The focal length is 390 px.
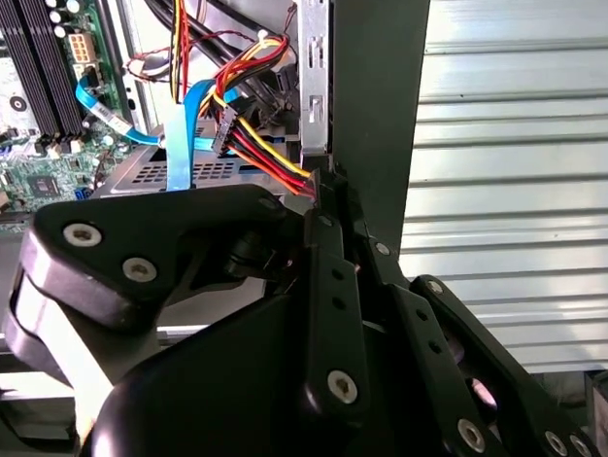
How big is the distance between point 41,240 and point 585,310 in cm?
56.9

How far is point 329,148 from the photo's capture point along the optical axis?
0.17 m

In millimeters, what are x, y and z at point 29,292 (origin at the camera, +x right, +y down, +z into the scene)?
(-54, 12, 74)

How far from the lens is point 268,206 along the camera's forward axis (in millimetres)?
114

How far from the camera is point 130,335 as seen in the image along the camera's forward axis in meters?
0.07

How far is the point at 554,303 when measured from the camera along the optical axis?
46.2cm

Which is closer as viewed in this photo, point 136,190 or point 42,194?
point 136,190

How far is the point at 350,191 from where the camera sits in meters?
0.15

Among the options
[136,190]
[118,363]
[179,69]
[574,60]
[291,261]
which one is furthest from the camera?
[574,60]

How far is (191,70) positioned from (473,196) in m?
0.28

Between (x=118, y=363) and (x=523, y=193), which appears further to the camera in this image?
(x=523, y=193)

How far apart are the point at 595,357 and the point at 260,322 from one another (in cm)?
61.1

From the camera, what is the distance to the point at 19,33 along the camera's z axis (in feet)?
0.87

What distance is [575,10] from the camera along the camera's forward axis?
0.30 meters

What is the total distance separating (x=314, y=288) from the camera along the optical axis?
0.283 ft

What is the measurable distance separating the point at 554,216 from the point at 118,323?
0.44m

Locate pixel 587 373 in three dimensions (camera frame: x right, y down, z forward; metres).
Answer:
(0.402, 0.206, 0.547)

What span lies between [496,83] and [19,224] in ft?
1.46

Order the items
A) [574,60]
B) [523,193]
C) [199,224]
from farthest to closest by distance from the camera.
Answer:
[523,193] → [574,60] → [199,224]

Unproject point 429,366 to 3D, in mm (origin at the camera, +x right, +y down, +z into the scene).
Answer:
(26, 28, 78)

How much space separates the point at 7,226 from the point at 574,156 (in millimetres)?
536

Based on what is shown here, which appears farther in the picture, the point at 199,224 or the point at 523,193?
the point at 523,193

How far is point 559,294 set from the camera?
454 millimetres
